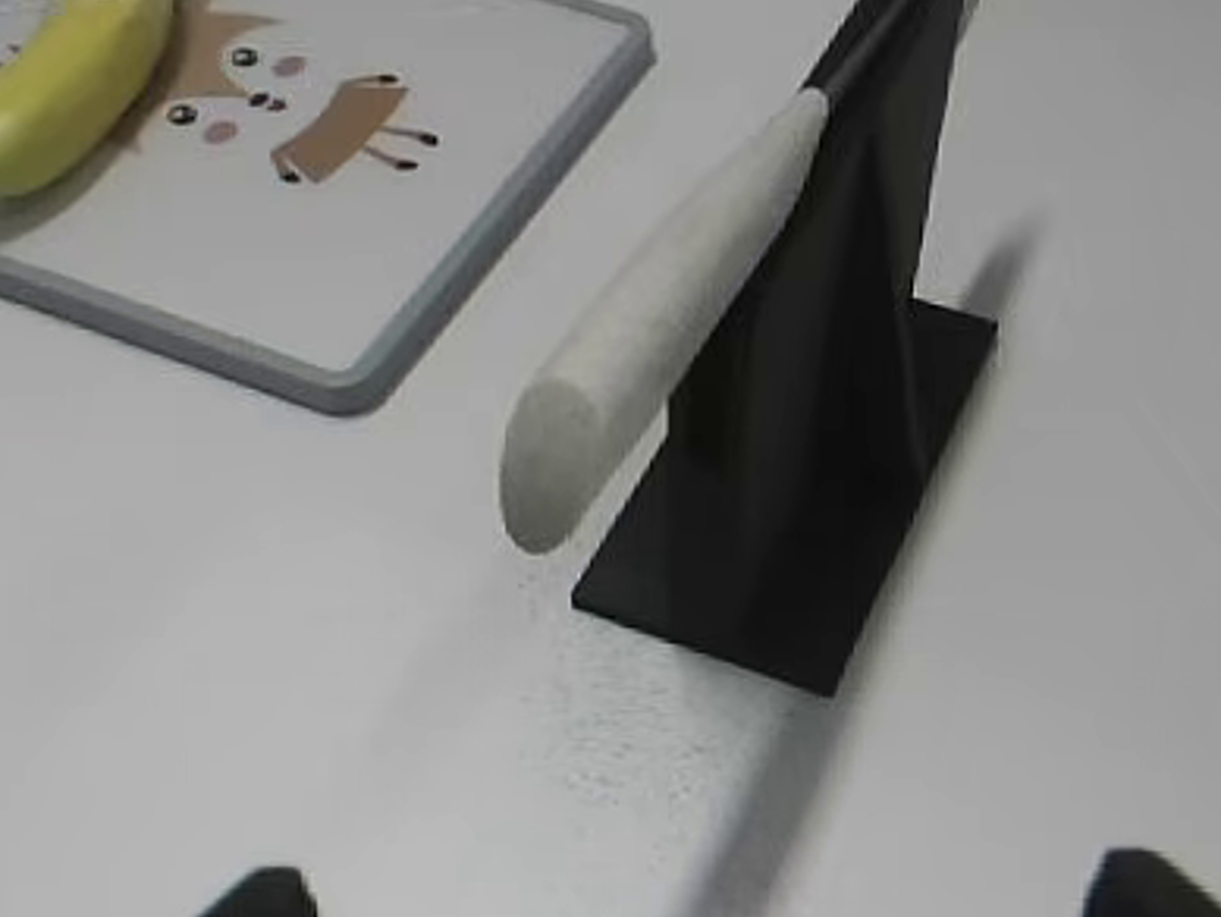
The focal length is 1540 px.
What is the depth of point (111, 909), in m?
0.374
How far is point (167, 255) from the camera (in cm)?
50.0
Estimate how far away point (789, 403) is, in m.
0.377
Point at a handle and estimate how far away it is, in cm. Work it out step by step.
Location: (657, 303)
Opposite edges: (615, 279), (701, 342)
Size in pixels = √((701 - 615)² + (342 - 279)²) = 107 px
Physical size ≈ 2.1 cm
Depth = focal length × physical size / size in pixels = 1540 × 2.1 / 107 = 30.2 cm
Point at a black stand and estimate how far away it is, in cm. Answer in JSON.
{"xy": [798, 469], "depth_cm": 41.2}
